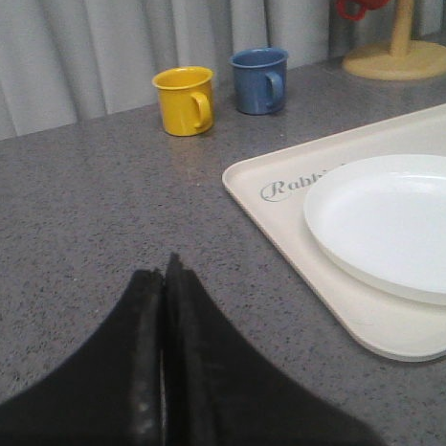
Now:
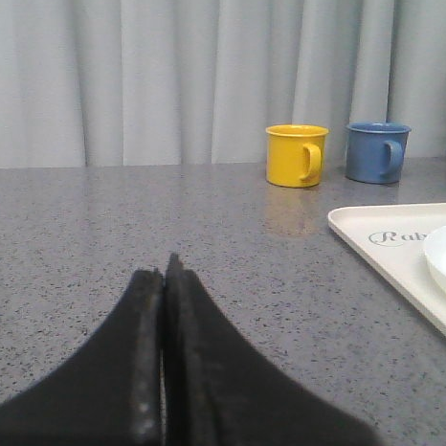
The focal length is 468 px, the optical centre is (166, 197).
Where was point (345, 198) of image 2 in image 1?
[238, 141]
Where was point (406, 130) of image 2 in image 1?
[284, 57]
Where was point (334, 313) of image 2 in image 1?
[236, 297]
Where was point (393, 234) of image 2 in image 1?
[281, 184]
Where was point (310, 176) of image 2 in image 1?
[204, 123]
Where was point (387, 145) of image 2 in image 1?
[268, 79]
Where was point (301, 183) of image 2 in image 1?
[197, 131]
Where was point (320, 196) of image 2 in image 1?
[215, 143]
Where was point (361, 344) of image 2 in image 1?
[260, 328]
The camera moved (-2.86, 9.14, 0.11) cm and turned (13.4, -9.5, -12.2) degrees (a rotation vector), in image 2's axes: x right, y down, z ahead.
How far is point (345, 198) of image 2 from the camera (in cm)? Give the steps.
Match in image 1: (238, 141)
Lens distortion: small
With the camera's turn undone = (238, 141) rotated by (-13.4, 9.5, 12.2) degrees = (319, 276)
Shift in y = 276 - 198 = 78 px
Pixels from centre = 276 - 197 = 79 px
Depth = (focal length * move down - pixels from centre * move ahead) / shift = (468 * 9.14 - 79 * 0.11) / 78 = (4277.52 - 8.69) / 78 = 4268.83 / 78 = 54.7 cm
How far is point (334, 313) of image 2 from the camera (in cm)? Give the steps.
Match in image 1: (236, 297)
Lens distortion: small
With the camera's turn undone = (236, 297) rotated by (-13.4, 9.5, 12.2) degrees = (289, 449)
Shift in y = 449 - 313 = 136 px
Pixels from centre = 449 - 197 = 252 px
Depth = (focal length * move down - pixels from centre * move ahead) / shift = (468 * 9.14 - 252 * 0.11) / 136 = (4277.52 - 27.72) / 136 = 4249.8 / 136 = 31.2 cm
